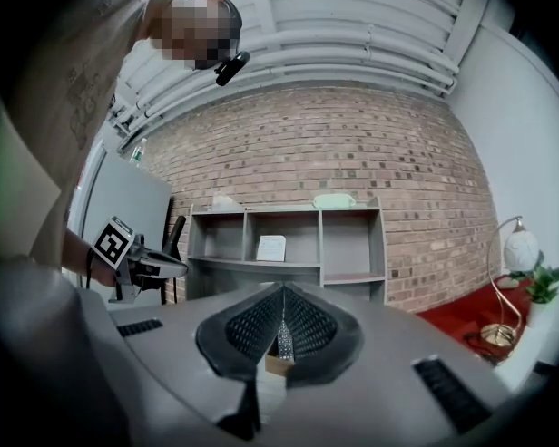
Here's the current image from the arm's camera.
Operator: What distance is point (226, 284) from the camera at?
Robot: 67.3 cm.
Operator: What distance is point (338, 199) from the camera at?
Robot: 53.4 cm.
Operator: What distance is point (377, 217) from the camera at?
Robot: 50.1 cm.
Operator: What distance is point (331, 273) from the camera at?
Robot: 59.7 cm.
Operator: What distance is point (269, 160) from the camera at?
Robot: 77.5 cm.
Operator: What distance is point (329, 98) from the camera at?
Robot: 79.4 cm.
